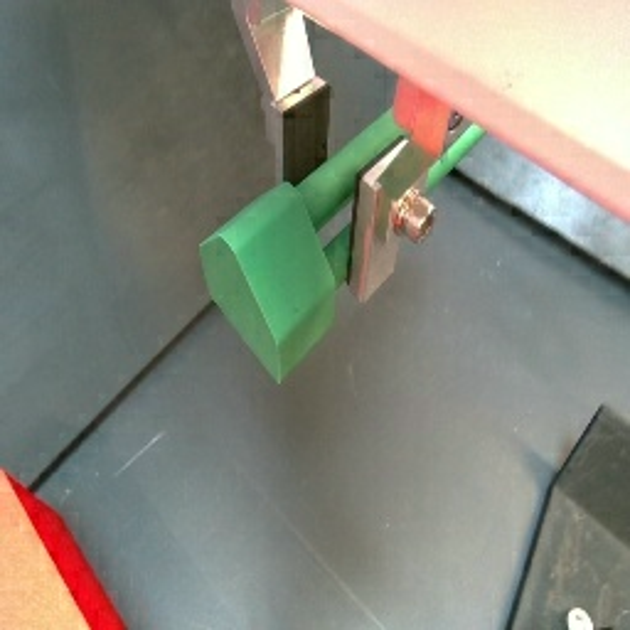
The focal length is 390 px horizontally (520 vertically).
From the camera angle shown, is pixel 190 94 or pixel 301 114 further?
pixel 190 94

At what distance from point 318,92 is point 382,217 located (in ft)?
0.145

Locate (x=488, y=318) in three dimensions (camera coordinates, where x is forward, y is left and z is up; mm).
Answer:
(262, -124, -1)

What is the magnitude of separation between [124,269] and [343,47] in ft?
0.712

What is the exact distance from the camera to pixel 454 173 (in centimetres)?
33.0

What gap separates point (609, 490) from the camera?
0.638 ft

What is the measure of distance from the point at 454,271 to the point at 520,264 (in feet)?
0.178

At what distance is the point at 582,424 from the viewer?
0.754 ft

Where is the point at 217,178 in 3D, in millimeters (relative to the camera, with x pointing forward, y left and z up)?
(246, 57, 67)

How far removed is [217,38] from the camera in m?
0.243

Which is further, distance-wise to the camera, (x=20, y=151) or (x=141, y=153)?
(x=141, y=153)

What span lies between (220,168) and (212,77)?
42 mm

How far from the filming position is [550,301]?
27.3 cm

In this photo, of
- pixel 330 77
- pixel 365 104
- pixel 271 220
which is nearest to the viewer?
pixel 271 220

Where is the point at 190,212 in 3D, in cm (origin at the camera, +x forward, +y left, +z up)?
(23.5, 7.2, 4.8)

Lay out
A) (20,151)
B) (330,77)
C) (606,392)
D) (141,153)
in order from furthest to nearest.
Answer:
(330,77)
(606,392)
(141,153)
(20,151)

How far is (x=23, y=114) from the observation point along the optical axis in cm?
18.4

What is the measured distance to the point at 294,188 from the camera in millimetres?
129

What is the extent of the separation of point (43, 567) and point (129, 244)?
125 mm

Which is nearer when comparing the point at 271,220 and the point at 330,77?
the point at 271,220

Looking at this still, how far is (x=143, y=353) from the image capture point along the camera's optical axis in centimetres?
22.1

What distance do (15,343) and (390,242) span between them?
7.05 inches

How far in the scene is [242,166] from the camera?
25.6 centimetres
